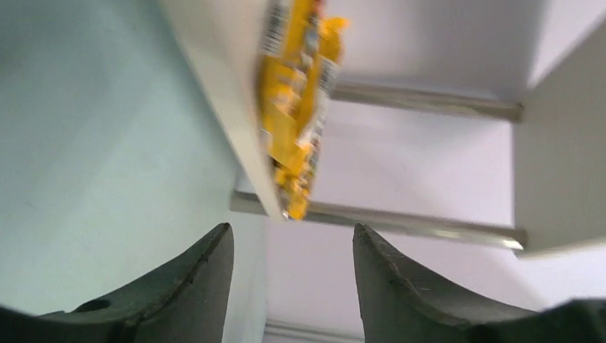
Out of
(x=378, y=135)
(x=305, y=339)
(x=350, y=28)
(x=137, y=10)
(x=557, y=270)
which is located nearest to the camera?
(x=137, y=10)

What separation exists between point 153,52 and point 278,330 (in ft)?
2.98

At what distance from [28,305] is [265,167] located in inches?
5.48

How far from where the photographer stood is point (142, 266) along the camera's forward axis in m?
0.24

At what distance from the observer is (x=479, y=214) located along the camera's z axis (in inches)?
25.46

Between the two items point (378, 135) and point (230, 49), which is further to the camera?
point (378, 135)

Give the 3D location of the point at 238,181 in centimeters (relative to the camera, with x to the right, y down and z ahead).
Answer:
(-8.1, 1.3, 47.4)

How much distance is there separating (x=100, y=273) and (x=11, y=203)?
0.07 meters

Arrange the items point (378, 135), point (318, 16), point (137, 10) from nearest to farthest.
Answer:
point (137, 10), point (318, 16), point (378, 135)

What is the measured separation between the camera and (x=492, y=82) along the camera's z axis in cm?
48.0

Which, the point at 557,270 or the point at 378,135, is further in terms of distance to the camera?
the point at 557,270

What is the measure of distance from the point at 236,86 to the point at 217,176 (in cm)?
24.3

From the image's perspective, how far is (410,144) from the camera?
0.56 m

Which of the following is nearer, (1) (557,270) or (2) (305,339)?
(1) (557,270)

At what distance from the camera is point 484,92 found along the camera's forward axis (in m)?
0.49

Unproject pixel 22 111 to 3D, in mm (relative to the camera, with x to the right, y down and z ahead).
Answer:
(-99, -21, 132)

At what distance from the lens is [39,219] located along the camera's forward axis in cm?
14.5

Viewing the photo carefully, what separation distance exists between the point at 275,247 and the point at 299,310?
264 mm

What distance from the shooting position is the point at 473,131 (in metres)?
0.54

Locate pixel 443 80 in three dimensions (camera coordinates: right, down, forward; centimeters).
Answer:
(17.7, -11.5, 48.8)

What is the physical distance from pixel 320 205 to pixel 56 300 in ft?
1.05

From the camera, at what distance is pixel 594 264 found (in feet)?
2.31

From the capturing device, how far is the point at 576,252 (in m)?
0.35
